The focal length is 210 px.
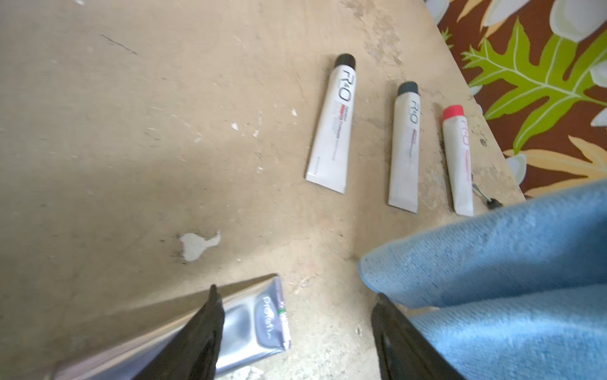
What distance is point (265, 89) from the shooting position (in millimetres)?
242

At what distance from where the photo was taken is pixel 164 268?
6.36 inches

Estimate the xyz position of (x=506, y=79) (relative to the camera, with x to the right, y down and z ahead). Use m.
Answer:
(0.428, -0.208, 0.441)

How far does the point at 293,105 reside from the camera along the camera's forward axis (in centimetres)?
25.1

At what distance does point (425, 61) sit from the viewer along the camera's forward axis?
0.395 m

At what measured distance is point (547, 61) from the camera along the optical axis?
388 millimetres

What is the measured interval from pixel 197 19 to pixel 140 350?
0.947 ft

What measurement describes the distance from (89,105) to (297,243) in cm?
20.6

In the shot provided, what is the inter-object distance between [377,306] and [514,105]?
0.573 meters

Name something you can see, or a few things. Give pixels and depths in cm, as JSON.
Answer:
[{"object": "grey-cap tube", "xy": [405, 148], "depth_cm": 27.8}]

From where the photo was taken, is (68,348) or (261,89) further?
(261,89)

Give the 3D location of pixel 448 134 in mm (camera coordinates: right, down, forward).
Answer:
(232, -76, 333)

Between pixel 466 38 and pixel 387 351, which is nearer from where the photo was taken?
pixel 387 351

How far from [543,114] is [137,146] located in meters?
0.653

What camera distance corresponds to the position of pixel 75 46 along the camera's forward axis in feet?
0.590

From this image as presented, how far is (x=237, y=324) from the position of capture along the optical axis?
0.170 m

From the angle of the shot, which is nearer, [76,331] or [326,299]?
[76,331]

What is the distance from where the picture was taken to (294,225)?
21.1 centimetres
